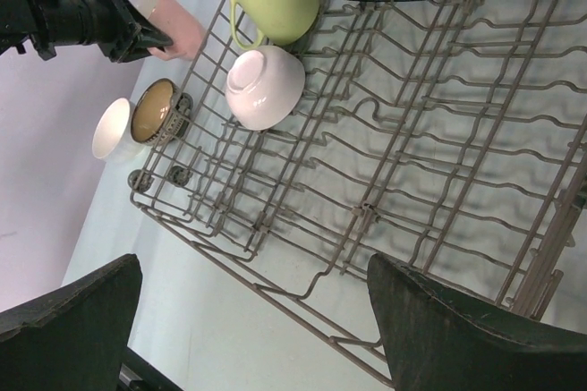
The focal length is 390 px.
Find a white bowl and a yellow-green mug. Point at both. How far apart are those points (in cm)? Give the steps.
White bowl: at (267, 73), depth ≈ 45.9 cm
Yellow-green mug: at (283, 18), depth ≈ 48.0 cm
Difference across the image ≈ 8.0 cm
Depth difference = 48.0 - 45.9 = 2.1 cm
Total distance = sqrt(difference across the image^2 + depth difference^2) = sqrt(8.0^2 + 2.1^2) = 8.3 cm
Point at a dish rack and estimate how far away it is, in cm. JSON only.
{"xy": [428, 169], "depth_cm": 34.8}
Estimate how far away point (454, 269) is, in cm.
31.3
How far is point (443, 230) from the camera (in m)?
0.323
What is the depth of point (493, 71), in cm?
33.8
